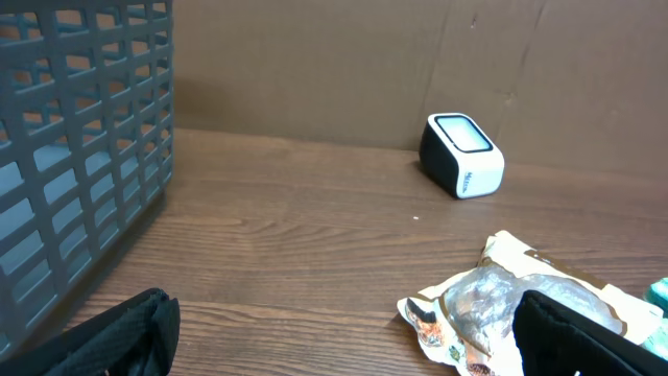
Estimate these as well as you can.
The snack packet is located 22.7 cm from the end effector's fingertips.
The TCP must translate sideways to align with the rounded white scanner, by 17.5 cm to the right.
